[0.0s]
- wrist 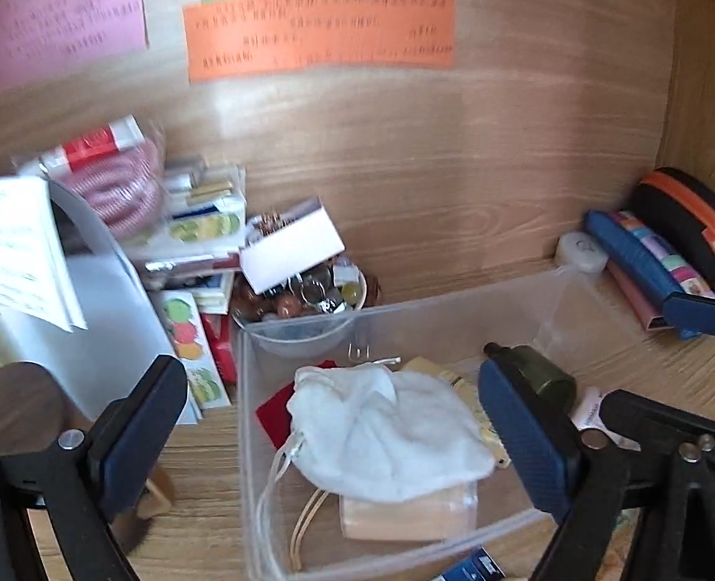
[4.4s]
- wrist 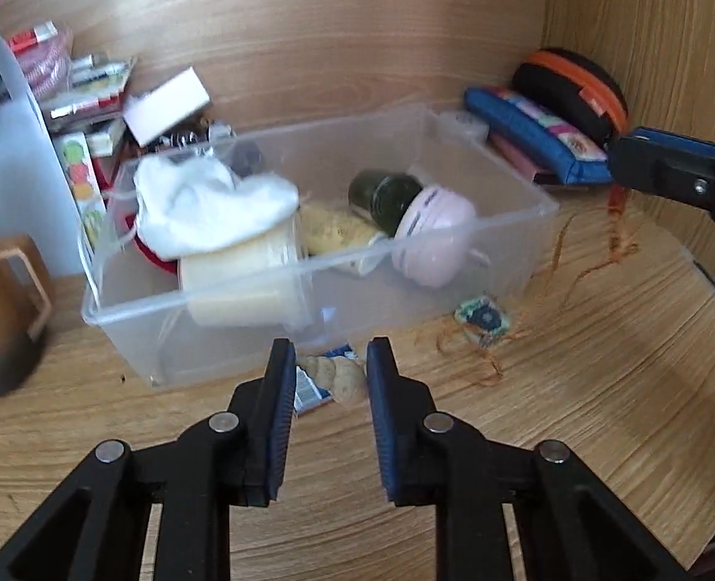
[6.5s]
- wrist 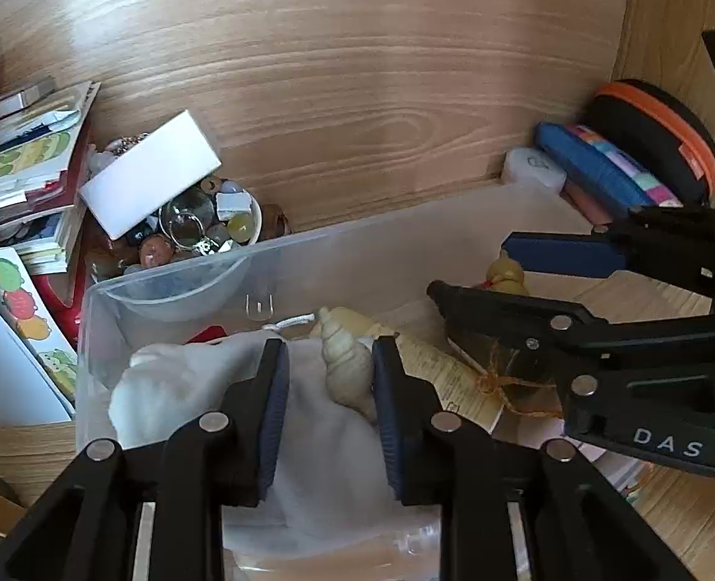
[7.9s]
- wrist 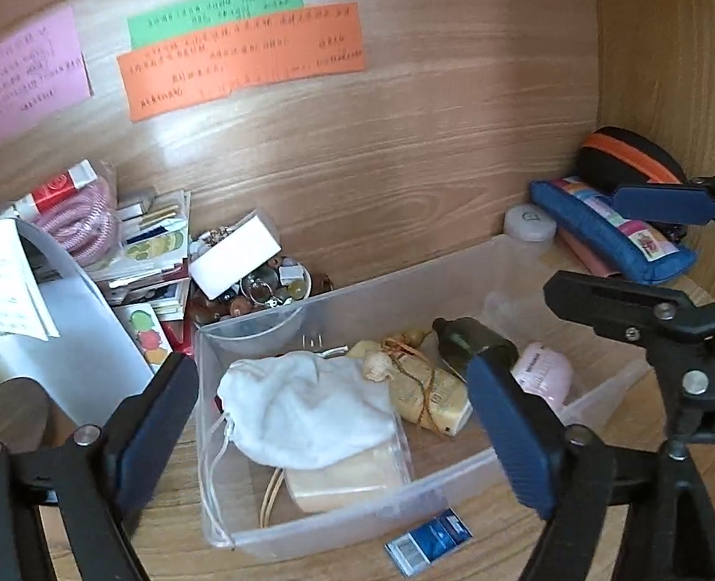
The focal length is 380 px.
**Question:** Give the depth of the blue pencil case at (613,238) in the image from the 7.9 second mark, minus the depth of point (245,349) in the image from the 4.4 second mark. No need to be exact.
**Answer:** 5 in.

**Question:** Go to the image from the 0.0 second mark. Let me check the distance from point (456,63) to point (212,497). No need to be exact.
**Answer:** 15 in.

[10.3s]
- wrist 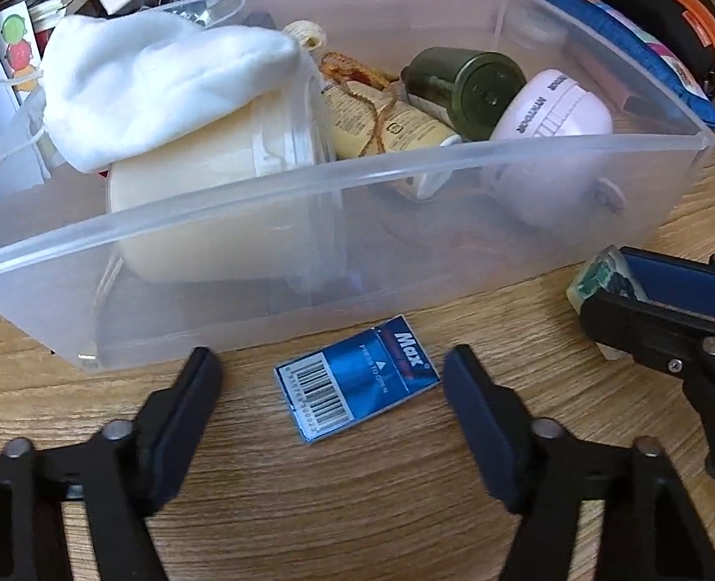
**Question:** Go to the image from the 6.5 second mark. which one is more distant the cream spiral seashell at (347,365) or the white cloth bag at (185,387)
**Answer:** The cream spiral seashell.

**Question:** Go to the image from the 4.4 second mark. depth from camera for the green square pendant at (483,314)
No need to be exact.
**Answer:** 9 in.

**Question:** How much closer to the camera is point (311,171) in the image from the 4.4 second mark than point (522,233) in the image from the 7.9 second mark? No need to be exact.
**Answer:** 4 in.

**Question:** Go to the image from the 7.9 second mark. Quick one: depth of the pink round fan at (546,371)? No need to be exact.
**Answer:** 8 in.

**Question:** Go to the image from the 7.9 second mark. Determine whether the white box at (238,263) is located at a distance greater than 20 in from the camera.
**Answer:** No.

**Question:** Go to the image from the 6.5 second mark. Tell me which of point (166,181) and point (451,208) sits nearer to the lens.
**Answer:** Point (166,181).

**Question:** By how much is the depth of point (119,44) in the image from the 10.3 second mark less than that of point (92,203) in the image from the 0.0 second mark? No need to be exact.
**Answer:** 4 in.

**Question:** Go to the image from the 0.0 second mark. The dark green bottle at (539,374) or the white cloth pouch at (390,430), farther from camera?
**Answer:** The dark green bottle.

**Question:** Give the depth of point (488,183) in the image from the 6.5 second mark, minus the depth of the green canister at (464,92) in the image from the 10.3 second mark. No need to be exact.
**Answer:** 9 in.

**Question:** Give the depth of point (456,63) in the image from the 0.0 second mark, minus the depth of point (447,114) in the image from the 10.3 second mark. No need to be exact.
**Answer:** 5 in.

